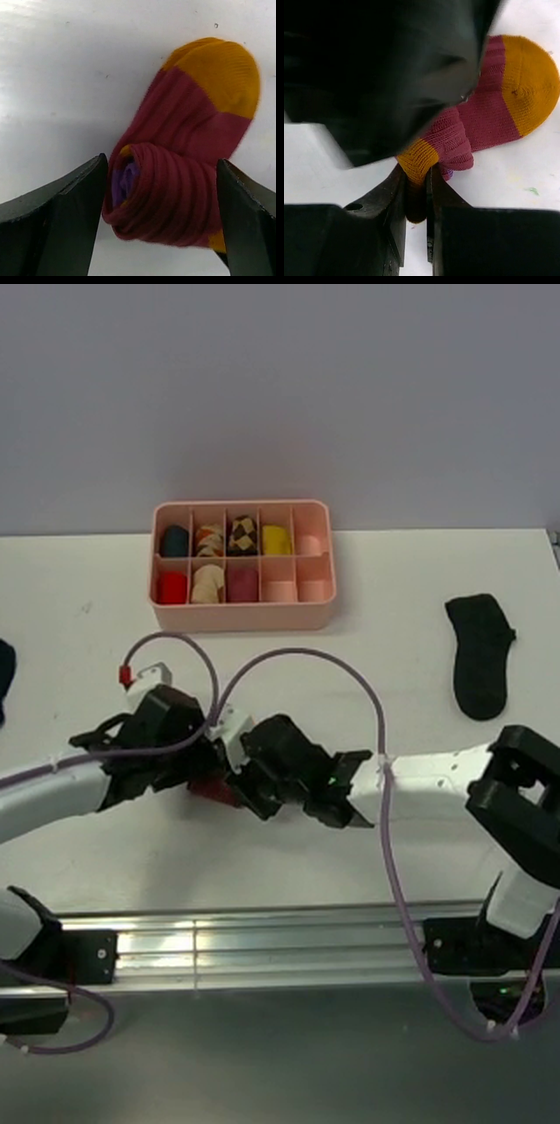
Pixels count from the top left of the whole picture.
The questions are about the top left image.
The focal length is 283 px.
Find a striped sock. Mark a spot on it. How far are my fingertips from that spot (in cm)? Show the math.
Where the fingertips would meet: pixel (161, 163), depth: about 14.9 cm
Striped sock: pixel (188, 115), depth: about 17.1 cm
Forward = object depth - fingertip depth = 17.1 - 14.9 = 2.2 cm
Right of the fingertips: about 1.5 cm
Down from the fingertips: about -2.7 cm
Distance = sqrt(forward^2 + right^2 + down^2) = sqrt(2.2^2 + 1.5^2 + (-2.7)^2) = 3.8 cm
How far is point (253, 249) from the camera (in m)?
0.083
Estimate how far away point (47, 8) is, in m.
0.139
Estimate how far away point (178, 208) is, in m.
0.149
